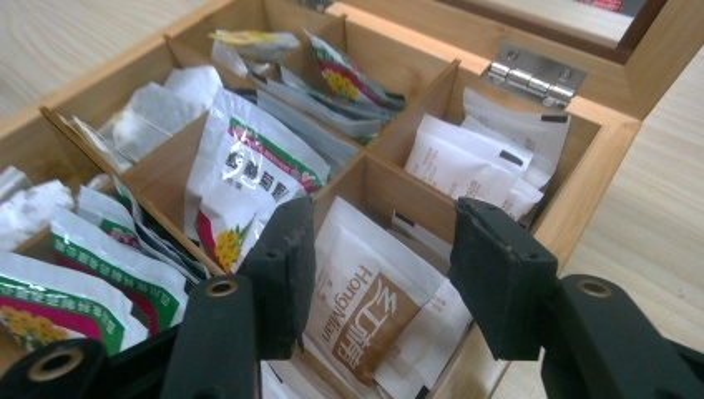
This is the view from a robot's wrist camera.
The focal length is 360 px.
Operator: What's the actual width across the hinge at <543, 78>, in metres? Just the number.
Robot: 0.017
